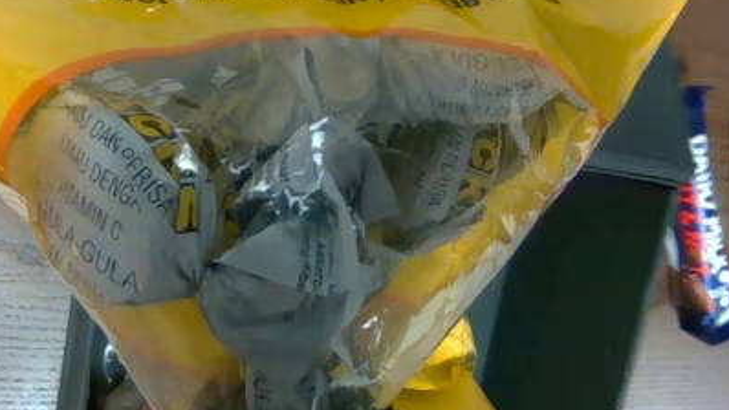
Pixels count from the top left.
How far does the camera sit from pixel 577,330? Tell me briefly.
From the lens, pixel 577,330 is about 0.260 metres away.
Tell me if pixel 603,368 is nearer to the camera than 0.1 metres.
no
